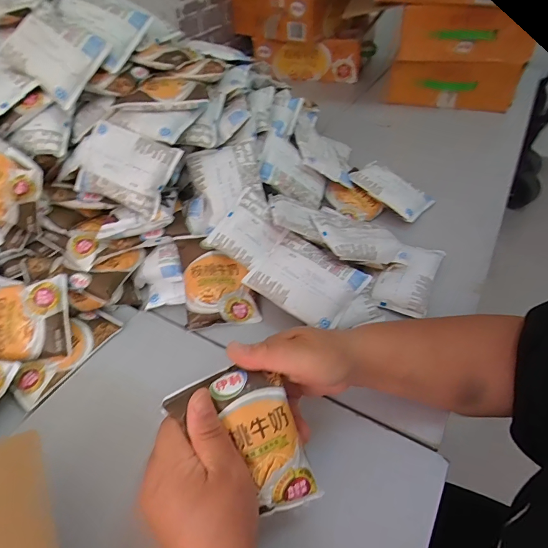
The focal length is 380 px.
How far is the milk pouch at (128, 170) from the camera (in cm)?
48.8
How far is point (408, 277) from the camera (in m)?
0.503
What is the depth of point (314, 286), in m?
0.472
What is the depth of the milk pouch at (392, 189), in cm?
63.4
